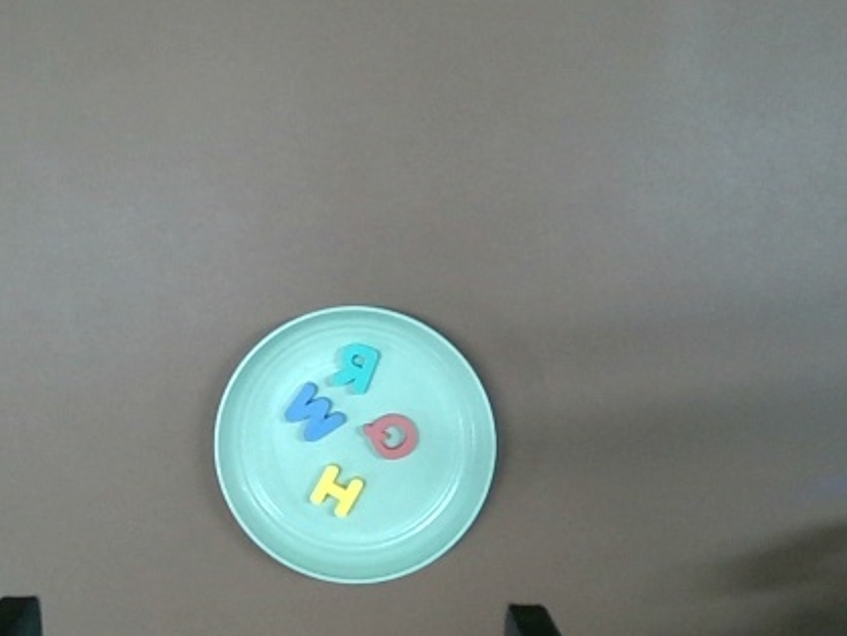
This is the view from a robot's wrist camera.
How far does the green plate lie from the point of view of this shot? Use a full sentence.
Measured from the camera, the green plate is 22.7 inches away.
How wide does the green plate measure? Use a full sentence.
Side to side, the width of the green plate is about 7.9 inches.
